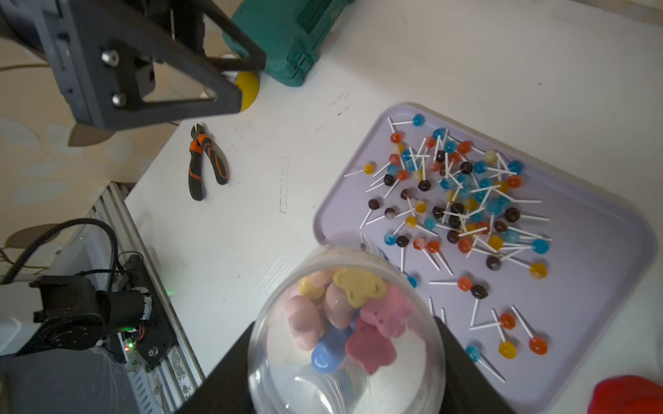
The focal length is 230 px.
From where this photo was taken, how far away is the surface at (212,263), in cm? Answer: ~39.9 centimeters
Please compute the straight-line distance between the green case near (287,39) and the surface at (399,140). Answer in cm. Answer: ~23.9 centimeters
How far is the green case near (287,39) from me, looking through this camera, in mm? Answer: ~372 millimeters
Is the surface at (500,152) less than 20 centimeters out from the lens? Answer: Nope
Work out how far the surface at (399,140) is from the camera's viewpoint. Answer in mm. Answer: ~321 millimeters
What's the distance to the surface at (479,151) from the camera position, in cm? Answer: ~28.4 centimeters
